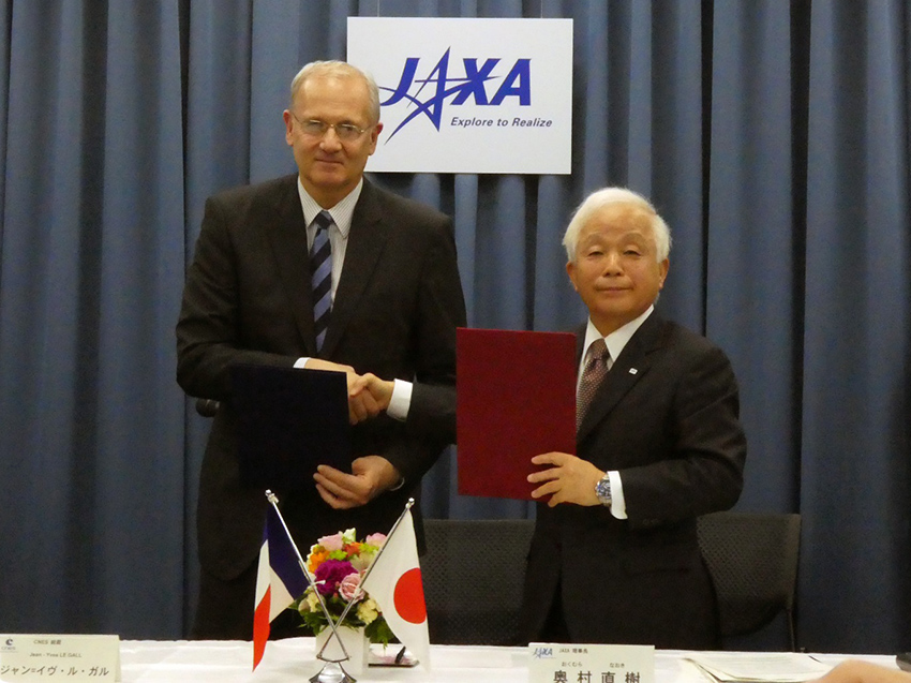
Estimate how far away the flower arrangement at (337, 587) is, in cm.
426.7
